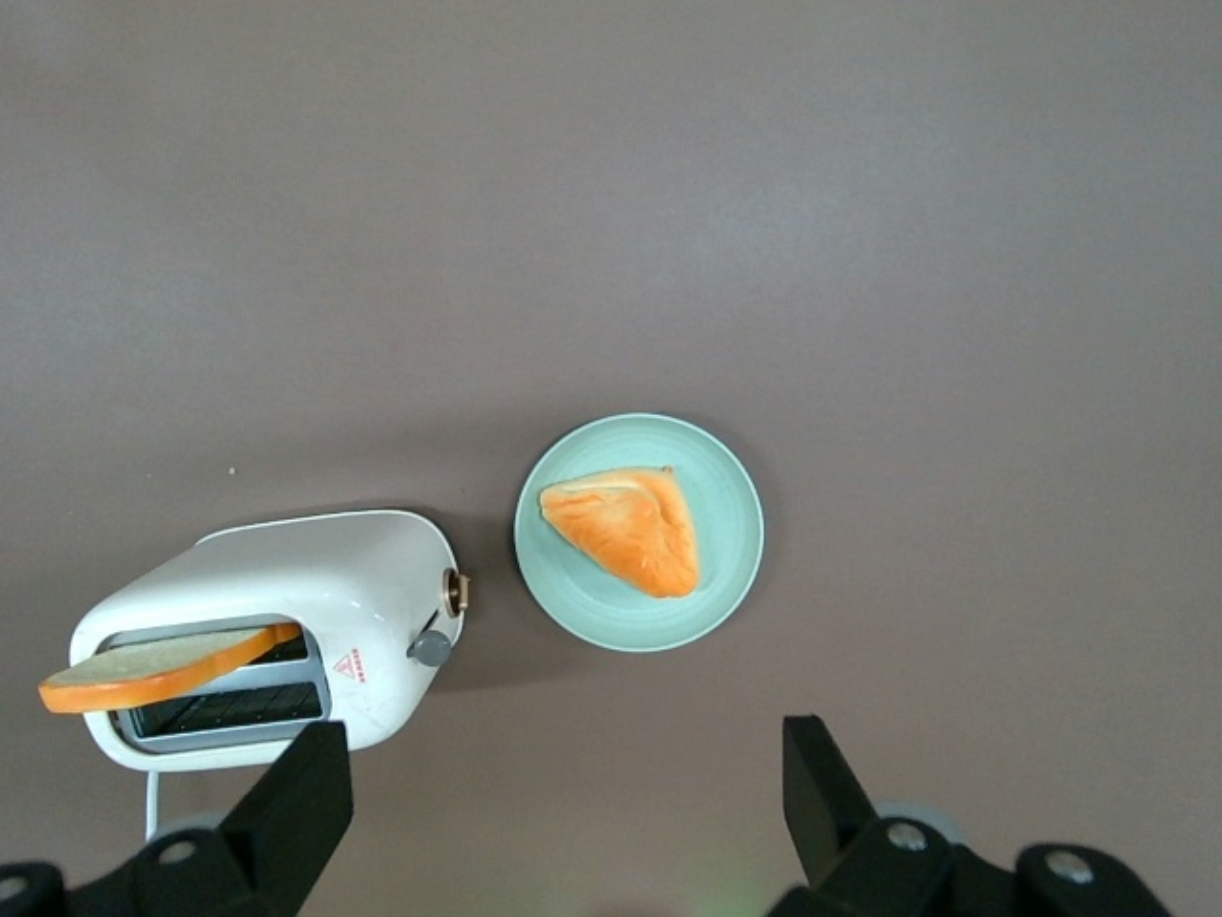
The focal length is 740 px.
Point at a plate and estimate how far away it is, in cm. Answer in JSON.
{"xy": [596, 606], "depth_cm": 62.1}
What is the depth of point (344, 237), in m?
0.576
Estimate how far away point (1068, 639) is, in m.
0.627
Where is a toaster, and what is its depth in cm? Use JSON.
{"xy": [371, 583], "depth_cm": 47.8}
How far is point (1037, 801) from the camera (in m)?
0.657
